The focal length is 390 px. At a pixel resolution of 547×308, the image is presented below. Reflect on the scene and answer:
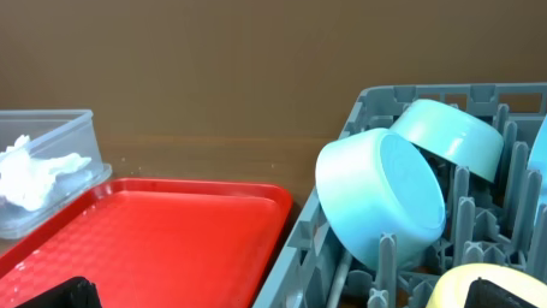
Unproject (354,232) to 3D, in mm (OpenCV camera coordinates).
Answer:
(58, 57, 281)

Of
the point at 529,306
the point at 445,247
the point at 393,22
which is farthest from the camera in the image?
the point at 393,22

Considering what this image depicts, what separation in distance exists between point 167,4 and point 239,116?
0.21 meters

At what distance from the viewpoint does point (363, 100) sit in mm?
505

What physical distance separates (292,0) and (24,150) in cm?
40.8

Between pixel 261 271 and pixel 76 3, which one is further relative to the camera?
pixel 76 3

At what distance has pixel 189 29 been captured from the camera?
2.099 feet

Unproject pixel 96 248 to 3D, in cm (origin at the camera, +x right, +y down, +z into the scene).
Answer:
(-20.1, 10.7, 44.5)

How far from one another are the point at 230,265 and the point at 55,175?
30.8 cm

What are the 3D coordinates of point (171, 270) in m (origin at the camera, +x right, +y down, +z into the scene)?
(-0.103, 0.117, 0.394)

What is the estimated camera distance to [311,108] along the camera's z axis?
63.3 centimetres

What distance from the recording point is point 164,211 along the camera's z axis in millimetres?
501

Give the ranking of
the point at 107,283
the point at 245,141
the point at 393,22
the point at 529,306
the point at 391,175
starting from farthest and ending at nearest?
the point at 245,141 → the point at 393,22 → the point at 107,283 → the point at 391,175 → the point at 529,306

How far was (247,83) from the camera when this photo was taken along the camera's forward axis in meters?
0.65

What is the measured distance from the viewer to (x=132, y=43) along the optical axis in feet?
2.25

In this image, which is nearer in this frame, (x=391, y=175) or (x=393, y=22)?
(x=391, y=175)

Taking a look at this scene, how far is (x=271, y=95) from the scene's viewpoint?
0.65m

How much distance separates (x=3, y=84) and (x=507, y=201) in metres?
0.94

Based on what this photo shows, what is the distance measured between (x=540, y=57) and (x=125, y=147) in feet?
2.20

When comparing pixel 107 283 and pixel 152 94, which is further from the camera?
pixel 152 94

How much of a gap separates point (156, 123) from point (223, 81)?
0.568 feet

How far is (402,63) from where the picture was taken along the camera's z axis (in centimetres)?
55.7

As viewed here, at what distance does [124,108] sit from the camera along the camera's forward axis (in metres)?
0.76
